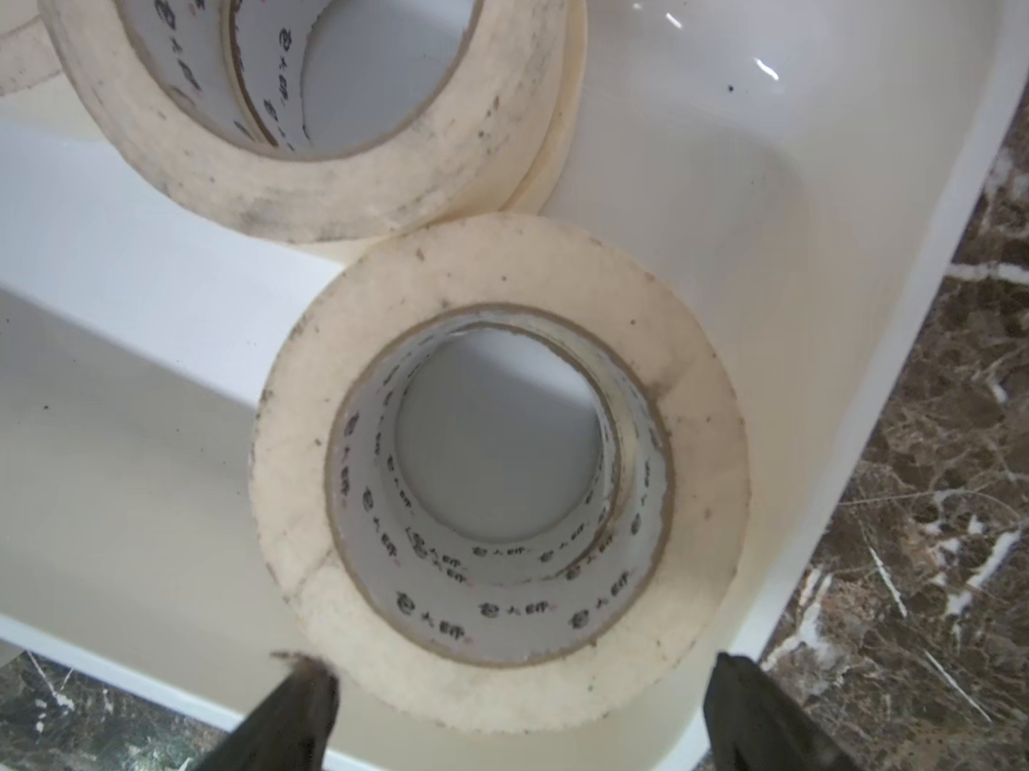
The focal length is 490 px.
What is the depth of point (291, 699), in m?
0.080
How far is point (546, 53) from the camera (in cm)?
10.2
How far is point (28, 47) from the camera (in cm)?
13.9
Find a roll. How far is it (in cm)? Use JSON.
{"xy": [519, 634], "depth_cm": 12.8}
